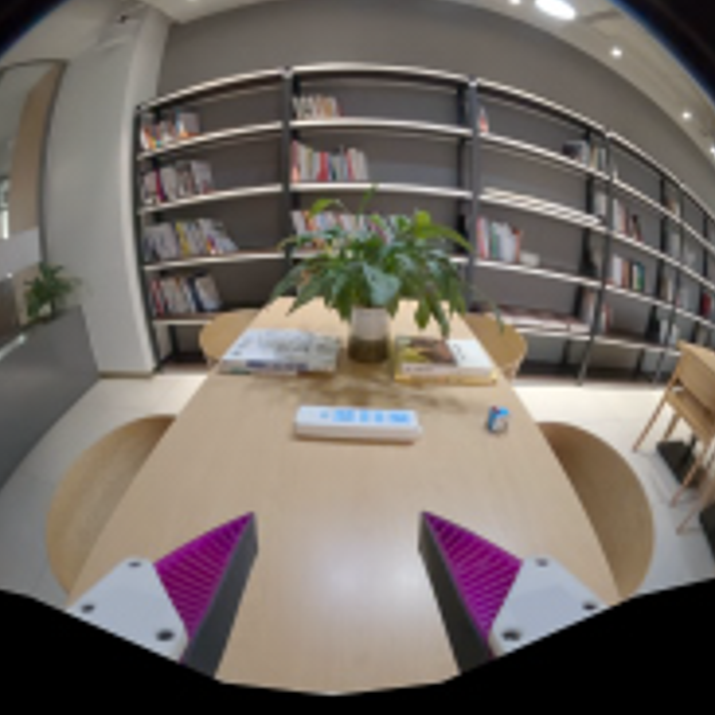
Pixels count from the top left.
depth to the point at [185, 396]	79.9 in.
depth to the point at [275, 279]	90.2 in.
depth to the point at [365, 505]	16.4 in.
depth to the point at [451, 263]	23.1 in.
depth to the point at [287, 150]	65.3 in.
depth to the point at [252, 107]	68.3 in.
